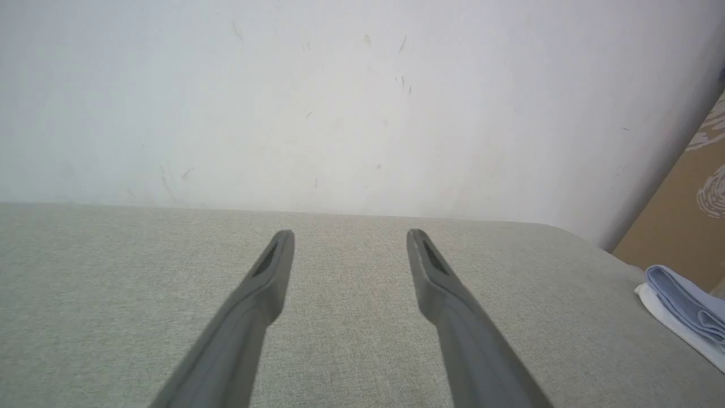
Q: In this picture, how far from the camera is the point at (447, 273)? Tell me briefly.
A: Seen from the camera, the point at (447, 273) lies at a depth of 8.1 centimetres.
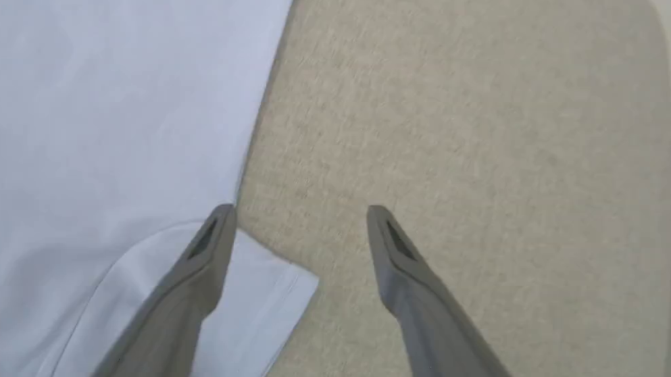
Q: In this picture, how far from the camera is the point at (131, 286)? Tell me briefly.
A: Seen from the camera, the point at (131, 286) lies at a depth of 17.8 centimetres.
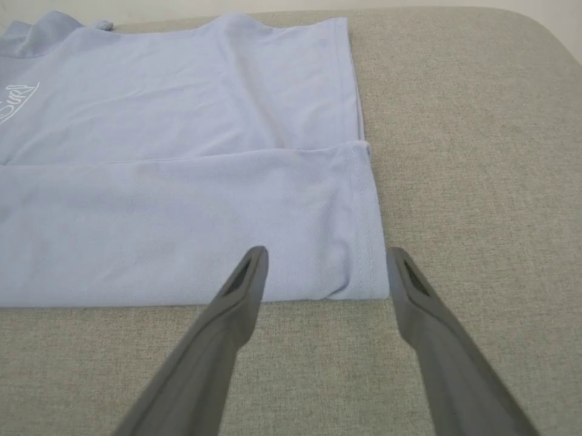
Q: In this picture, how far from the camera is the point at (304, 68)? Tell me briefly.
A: Seen from the camera, the point at (304, 68) lies at a depth of 28.1 centimetres.
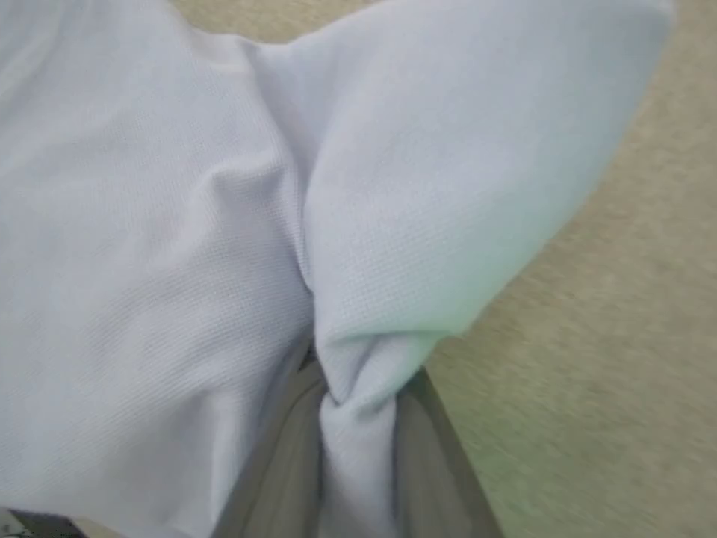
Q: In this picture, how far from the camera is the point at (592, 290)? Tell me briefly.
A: Seen from the camera, the point at (592, 290) lies at a depth of 13.0 centimetres.
